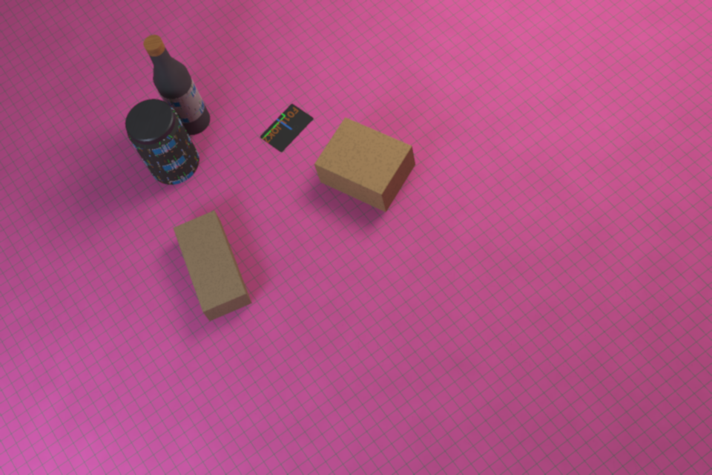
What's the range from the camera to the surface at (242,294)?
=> 1.62 metres
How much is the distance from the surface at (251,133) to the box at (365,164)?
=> 0.25 metres
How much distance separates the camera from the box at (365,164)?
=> 1.67 metres
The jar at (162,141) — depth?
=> 1.66 metres
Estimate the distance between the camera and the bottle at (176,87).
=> 1.70 metres
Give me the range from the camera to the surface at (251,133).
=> 1.80 metres
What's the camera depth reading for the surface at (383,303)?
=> 1.63 metres
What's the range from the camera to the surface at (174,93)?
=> 1.71 metres
